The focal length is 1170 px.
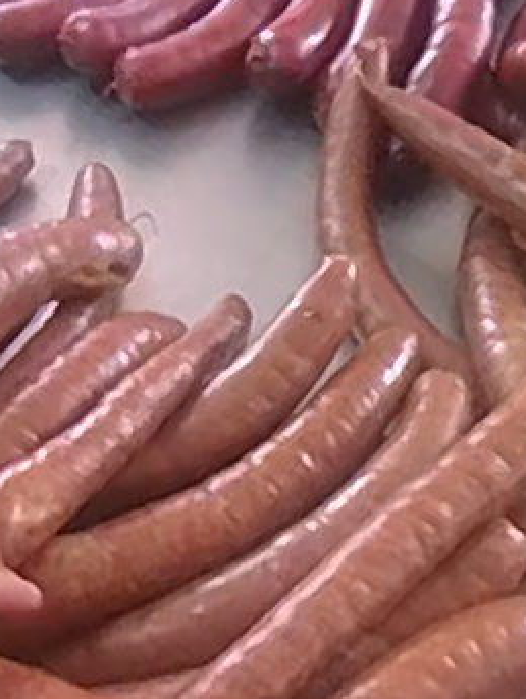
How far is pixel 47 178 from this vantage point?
718 millimetres

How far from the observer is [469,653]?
0.449 m

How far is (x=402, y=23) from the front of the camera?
76.5cm

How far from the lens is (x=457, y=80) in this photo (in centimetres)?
70.5

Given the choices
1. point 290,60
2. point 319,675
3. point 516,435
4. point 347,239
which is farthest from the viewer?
point 290,60

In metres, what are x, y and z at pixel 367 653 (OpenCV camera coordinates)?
(0.040, 0.115, 0.467)

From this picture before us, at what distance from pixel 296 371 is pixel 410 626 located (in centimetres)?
13.1

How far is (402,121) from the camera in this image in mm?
677

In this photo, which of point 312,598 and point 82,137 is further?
point 82,137

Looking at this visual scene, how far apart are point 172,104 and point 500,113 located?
21.5cm

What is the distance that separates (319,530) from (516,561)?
0.081 meters

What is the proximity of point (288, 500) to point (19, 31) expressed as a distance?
0.408 m

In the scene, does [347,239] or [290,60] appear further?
[290,60]

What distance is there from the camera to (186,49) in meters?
0.742

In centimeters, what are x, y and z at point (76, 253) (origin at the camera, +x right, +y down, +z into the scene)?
(-9.2, -4.8, 57.4)

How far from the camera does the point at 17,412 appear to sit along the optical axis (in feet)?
1.683

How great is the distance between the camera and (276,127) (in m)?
0.772

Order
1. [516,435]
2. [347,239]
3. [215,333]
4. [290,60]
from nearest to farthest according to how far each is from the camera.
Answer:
[516,435], [215,333], [347,239], [290,60]

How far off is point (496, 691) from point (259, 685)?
3.51 inches

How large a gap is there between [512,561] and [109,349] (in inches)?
7.98

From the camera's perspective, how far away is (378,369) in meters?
0.566

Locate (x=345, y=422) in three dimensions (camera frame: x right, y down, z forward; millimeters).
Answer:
(37, 32, 537)

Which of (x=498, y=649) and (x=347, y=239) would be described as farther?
(x=347, y=239)
